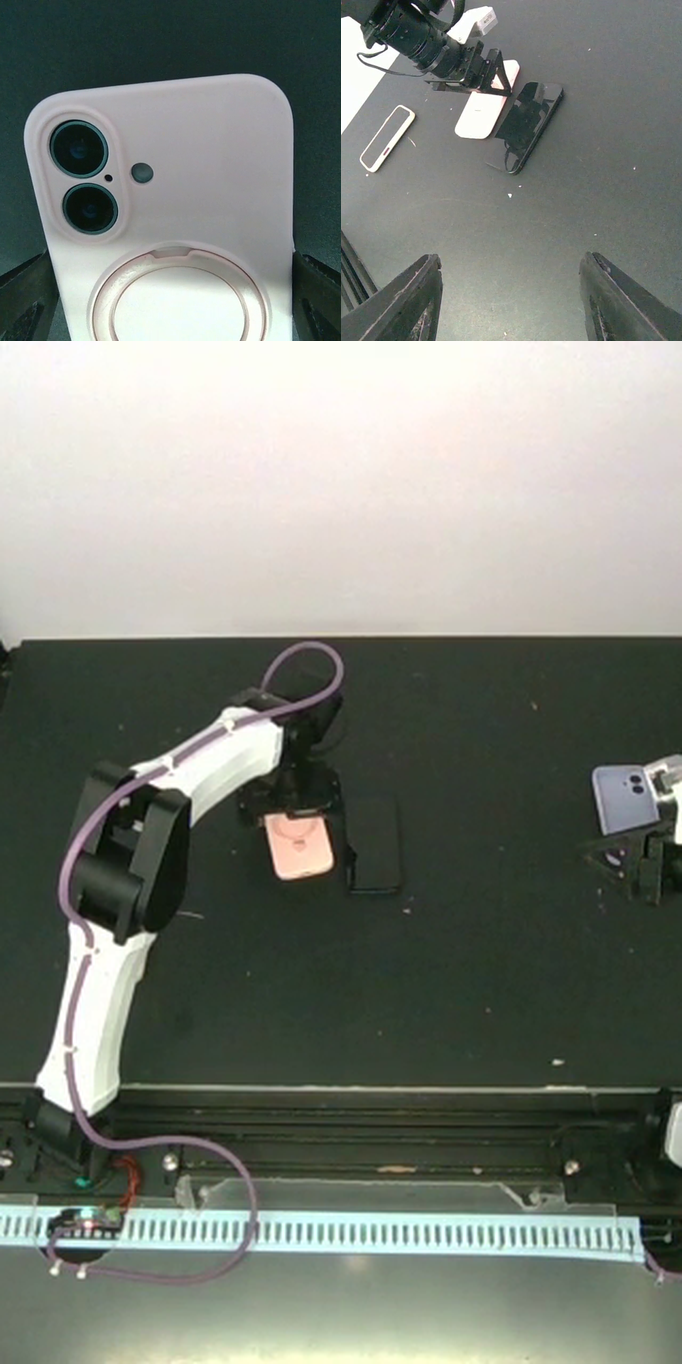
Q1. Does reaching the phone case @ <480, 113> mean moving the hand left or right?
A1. left

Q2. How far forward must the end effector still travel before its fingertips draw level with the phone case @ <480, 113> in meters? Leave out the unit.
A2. 0.380

